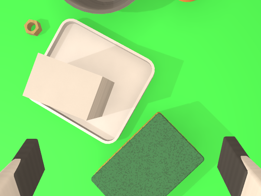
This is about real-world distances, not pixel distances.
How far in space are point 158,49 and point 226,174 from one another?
7.32 inches

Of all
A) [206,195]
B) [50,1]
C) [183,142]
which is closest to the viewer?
[183,142]

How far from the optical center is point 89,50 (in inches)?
10.06

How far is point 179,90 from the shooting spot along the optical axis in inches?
9.71

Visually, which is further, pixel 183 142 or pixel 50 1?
pixel 50 1

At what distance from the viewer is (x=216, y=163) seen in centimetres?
24.1

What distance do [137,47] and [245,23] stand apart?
0.122 meters

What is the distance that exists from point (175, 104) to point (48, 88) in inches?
5.29

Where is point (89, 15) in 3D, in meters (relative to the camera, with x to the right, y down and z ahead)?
(-0.048, -0.096, 0.260)

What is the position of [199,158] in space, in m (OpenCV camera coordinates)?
(0.066, 0.058, 0.209)

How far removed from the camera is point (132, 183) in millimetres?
215

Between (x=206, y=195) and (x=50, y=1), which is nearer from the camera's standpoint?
(x=206, y=195)

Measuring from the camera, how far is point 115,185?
21.7 cm

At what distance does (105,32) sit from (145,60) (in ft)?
0.198

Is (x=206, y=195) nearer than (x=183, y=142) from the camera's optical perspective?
No

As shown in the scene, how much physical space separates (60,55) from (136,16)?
0.100 meters

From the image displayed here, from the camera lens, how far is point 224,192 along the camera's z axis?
0.784 ft

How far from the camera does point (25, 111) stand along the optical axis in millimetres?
265

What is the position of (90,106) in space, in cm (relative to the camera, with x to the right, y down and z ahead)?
(-3.5, 0.7, 19.4)

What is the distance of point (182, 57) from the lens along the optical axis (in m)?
0.247

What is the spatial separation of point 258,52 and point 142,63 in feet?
0.413

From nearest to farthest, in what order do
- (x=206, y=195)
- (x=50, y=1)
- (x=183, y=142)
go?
(x=183, y=142) → (x=206, y=195) → (x=50, y=1)

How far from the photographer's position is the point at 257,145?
0.236m
